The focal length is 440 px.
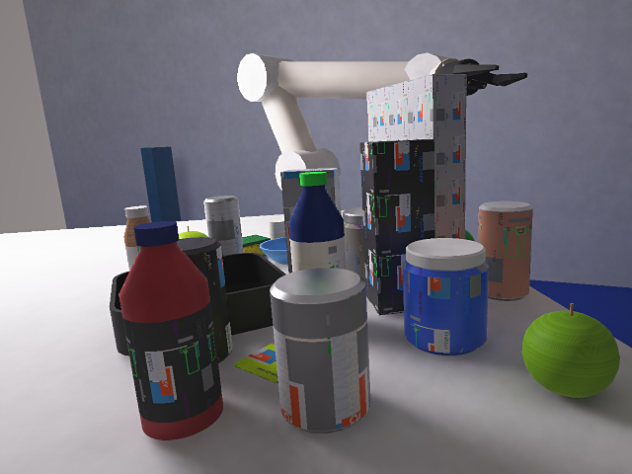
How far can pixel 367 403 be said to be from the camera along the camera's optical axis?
343mm

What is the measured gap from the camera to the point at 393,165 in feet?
1.639

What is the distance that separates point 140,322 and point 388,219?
29.6cm

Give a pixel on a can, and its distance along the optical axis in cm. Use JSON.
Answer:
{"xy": [322, 348], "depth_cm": 31.1}

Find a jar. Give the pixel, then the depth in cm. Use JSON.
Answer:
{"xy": [445, 295], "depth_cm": 40.8}

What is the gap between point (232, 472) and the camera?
30.0 centimetres

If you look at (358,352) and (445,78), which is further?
(445,78)

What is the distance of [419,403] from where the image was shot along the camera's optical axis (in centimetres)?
35.5

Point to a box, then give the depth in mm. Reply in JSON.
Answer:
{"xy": [394, 213], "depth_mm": 512}

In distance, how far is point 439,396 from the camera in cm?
36.2

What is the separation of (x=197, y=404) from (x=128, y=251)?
37.8 cm

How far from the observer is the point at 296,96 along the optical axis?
3.551 feet

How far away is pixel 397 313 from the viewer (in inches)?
21.23

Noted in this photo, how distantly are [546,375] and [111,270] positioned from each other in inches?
29.81

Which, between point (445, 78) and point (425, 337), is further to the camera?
point (445, 78)

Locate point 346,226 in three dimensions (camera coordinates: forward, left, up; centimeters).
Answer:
(65.0, -4.6, 1.6)

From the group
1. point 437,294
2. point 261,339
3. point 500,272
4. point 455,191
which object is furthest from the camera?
point 455,191

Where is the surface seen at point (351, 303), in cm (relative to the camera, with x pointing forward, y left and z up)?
(31.2, -2.6, -4.8)

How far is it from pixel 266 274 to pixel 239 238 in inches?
4.10

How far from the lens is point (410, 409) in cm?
34.9
